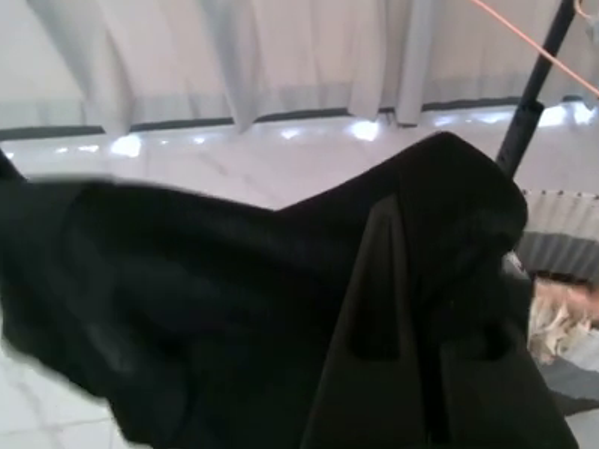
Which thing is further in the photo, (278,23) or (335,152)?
(335,152)

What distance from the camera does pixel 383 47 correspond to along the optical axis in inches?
56.03

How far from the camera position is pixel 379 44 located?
141.6cm

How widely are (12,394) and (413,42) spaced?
135.6 cm

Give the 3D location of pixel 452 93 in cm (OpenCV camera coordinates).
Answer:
(53.5, -45.4, 162.0)

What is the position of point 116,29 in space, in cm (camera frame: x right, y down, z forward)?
(-49.5, -53.8, 139.8)

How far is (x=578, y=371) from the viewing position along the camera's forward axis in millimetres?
840

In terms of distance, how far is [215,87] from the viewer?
156.8cm

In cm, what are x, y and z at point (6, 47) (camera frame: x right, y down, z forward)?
(-78.2, -48.1, 141.0)

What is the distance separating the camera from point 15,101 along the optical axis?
5.169 feet

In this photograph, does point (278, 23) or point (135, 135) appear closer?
point (278, 23)

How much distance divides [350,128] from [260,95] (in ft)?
1.033

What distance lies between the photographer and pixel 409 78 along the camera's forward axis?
1469mm

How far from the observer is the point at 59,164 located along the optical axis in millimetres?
1605

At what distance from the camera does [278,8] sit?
1.369 metres

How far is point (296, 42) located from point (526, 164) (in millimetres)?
836

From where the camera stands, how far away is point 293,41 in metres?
1.455

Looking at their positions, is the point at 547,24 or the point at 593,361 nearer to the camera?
the point at 593,361

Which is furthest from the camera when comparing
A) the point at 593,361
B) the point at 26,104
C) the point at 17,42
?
the point at 26,104

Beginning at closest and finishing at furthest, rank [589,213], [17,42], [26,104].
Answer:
[589,213], [17,42], [26,104]

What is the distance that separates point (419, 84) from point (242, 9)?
0.566 meters

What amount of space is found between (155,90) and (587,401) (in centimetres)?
146.3

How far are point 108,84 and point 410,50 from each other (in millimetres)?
899
